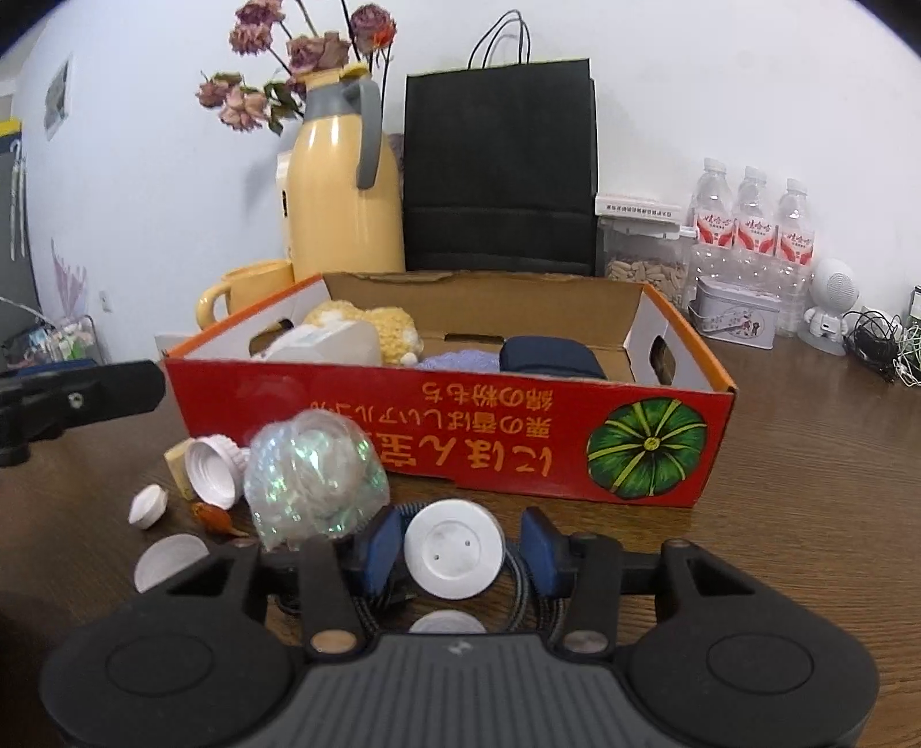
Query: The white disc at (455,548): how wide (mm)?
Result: Probably around 30 millimeters.
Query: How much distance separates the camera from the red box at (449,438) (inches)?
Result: 8.1 inches, roughly.
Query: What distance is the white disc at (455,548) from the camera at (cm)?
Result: The white disc at (455,548) sits about 12.4 centimeters away.
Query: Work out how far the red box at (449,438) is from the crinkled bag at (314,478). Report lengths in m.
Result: Approximately 0.072 meters.
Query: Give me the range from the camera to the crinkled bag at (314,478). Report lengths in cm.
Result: I'd estimate 15.9 centimeters.
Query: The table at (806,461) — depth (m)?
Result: Estimated at 0.229 meters.
